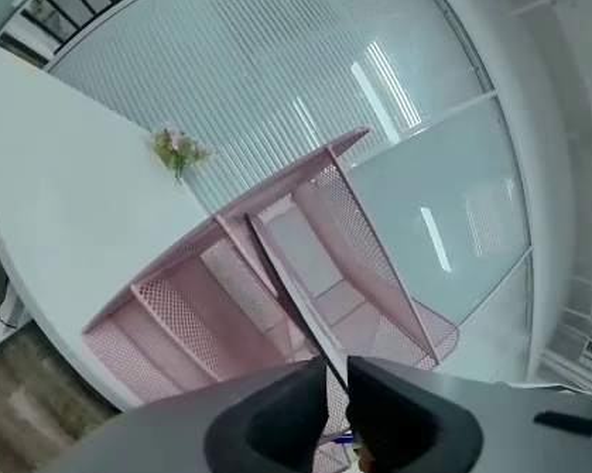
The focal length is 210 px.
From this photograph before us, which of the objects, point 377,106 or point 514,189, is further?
point 514,189

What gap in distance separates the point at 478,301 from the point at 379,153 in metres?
1.050

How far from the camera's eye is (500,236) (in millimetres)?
898

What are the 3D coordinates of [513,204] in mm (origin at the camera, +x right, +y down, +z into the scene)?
(1276, -217, 874)

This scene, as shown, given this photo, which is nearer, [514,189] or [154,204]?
[154,204]

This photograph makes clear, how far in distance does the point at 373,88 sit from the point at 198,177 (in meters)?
0.734

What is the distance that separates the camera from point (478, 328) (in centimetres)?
98.5

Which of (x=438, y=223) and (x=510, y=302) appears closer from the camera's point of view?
(x=438, y=223)

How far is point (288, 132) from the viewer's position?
2.342 feet

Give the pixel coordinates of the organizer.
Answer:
(190,308)

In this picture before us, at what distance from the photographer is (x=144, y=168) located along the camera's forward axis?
0.463m

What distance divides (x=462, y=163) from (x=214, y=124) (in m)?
1.068

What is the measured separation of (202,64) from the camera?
62.6cm

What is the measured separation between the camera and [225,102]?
0.668 meters

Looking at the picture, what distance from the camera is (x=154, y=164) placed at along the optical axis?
1.713ft

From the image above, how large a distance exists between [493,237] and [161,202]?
1.481 metres

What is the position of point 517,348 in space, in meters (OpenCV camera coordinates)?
(1.958, 1.015, 1.147)

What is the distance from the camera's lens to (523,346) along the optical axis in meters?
1.166
